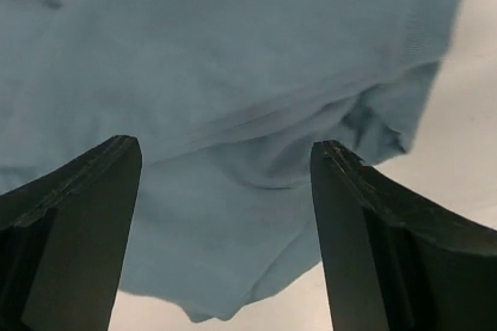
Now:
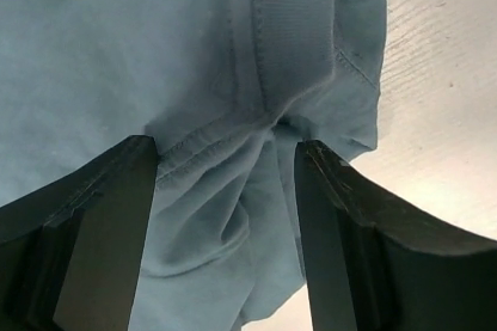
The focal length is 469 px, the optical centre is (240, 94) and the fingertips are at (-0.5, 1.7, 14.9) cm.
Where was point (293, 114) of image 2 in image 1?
[362, 102]
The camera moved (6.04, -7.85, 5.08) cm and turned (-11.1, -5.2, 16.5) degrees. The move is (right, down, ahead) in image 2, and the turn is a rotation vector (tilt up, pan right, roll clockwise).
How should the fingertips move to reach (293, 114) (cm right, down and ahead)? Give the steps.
Same point in image 1: (362, 102)
Lens distortion: small
With the camera's turn undone = (362, 102) rotated by (11.1, 5.2, -16.5) degrees = (395, -33)
Disparity in y = -33 - 114 = -147 px
Pixels from centre = -33 - 94 = -127 px
Depth = (focal length * move down - pixels from centre * move ahead) / disparity = (469 * (-7.85) - (-127) * 5.08) / (-147) = (-3681.65 - (-645.16)) / (-147) = -3036.49 / (-147) = 20.7 cm
Right of the camera = (x - centre x) * depth / focal length = (293 - 240) * 20.7 / 469 = 2.3 cm
Down from the camera = (y - centre y) * depth / focal length = (114 - 94) * 20.7 / 469 = 0.9 cm
Offset = (right, down, depth) - fingertips = (2.3, 0.9, 20.7) - (-0.5, 1.7, 14.9) = (2.8, -0.8, 5.8) cm
Would closing now pinch that exact spot? no
